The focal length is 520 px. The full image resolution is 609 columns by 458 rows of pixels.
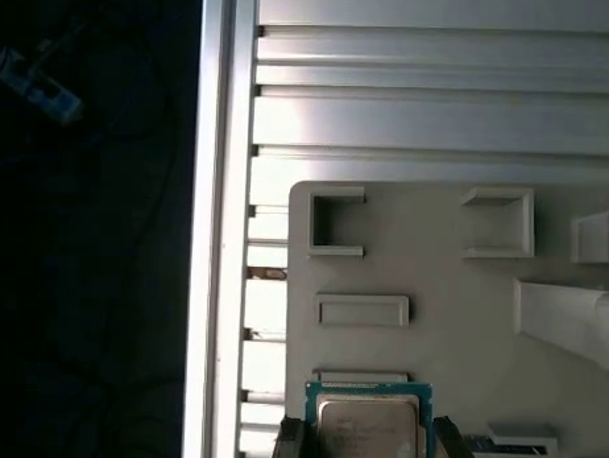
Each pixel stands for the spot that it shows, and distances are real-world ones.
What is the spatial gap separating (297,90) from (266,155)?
0.047 m

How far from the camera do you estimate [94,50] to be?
125.5cm

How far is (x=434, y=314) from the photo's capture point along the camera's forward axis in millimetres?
319

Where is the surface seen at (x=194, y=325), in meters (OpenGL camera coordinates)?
(-0.071, -0.063, -0.341)

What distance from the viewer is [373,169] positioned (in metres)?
0.339

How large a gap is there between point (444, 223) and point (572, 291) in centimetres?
10.7

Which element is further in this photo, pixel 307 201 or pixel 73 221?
pixel 73 221

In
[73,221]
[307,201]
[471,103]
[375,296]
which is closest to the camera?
[307,201]

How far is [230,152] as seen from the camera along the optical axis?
1.141ft

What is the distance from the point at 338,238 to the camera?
0.330 metres

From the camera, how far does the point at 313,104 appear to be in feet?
1.134

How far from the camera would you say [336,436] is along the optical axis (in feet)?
0.496

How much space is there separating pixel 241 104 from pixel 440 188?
0.140 m

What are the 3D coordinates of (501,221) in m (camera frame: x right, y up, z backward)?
(0.121, 0.005, -0.316)

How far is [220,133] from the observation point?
348 mm

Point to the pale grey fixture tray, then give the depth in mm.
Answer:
(464, 355), 316 mm

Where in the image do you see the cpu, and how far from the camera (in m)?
(368, 450), 0.149 m

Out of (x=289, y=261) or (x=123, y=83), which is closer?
(x=289, y=261)

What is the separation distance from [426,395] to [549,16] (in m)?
0.286
